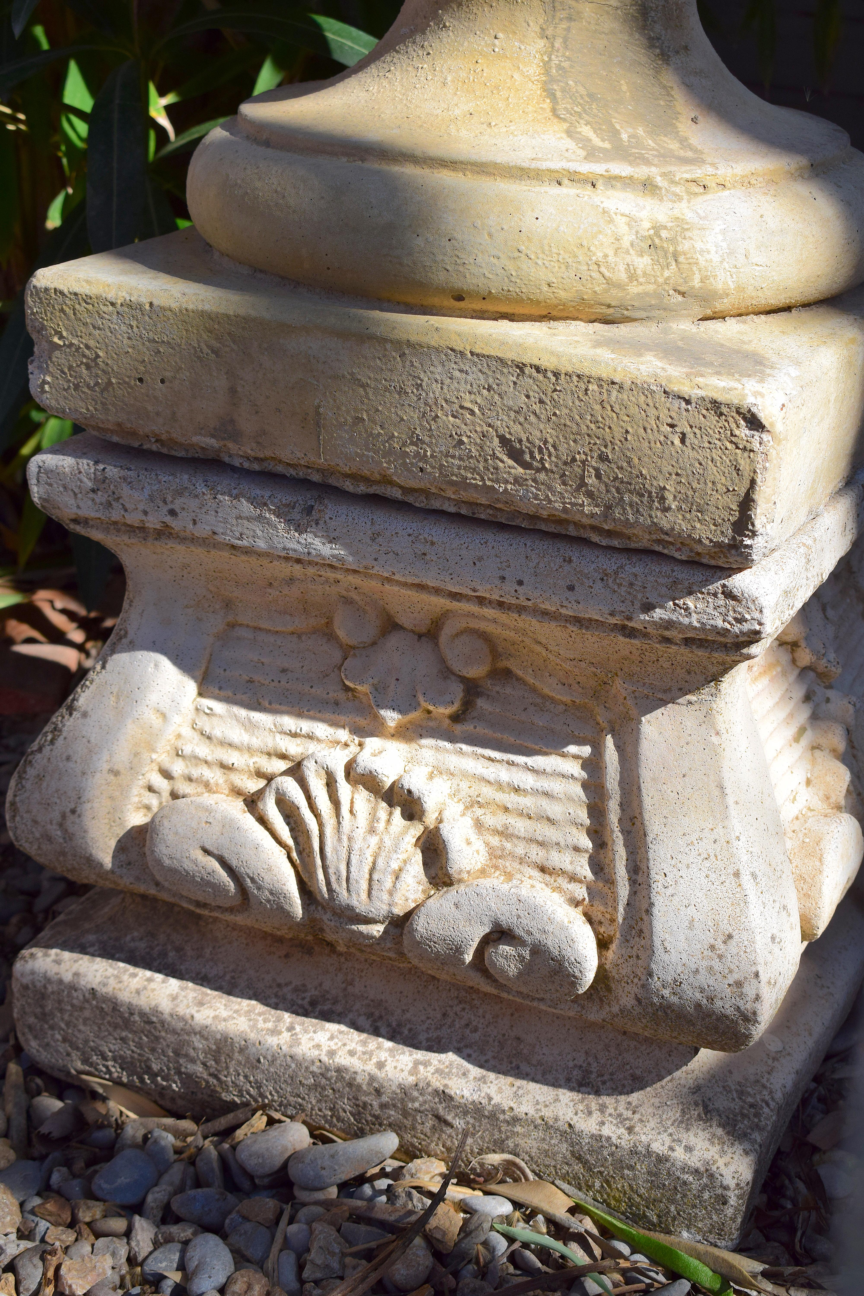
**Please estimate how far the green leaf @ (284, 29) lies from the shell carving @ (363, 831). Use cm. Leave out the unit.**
47.5

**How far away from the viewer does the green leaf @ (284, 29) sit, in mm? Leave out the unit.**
991

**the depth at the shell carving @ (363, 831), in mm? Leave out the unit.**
757

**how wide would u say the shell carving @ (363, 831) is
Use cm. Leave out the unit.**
9.2

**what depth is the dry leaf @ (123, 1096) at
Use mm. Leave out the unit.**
825

